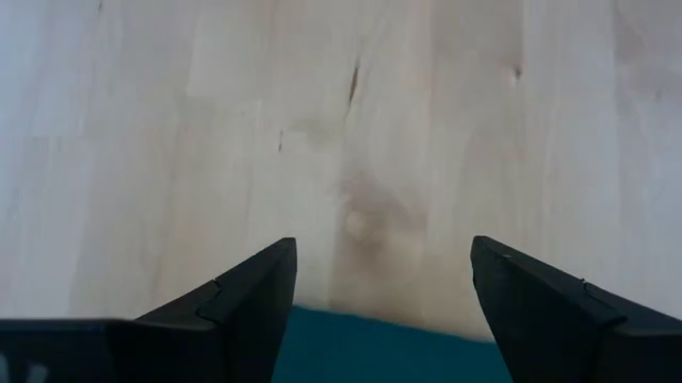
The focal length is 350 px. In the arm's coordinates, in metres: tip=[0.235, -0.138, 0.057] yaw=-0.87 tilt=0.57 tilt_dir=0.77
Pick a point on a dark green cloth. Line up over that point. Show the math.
Dark green cloth: pixel (344, 349)
Going straight down, the gripper lands at: (370, 260)
Error right in the image ≈ -0.013 m
Error up in the image ≈ -0.040 m
Image right, in the arm's axes = (cos(yaw), sin(yaw)) = (cos(-0.87), sin(-0.87)) = (0.645, -0.764)
Image up, in the arm's axes = (-sin(yaw), cos(yaw)) = (0.764, 0.645)
Move = error right × image right + error up × image up = -0.013 × (0.645, -0.764) + (-0.040) × (0.764, 0.645) = (-0.039, -0.016) m
Target = tip + move = (0.235, -0.138) + (-0.039, -0.016) = (0.196, -0.154) m
Distance to move = √((-0.039)² + (-0.016)²) = 0.042 m
Lined up before the move (within 0.02 m)? 0.042 ≥ 0.02, so no
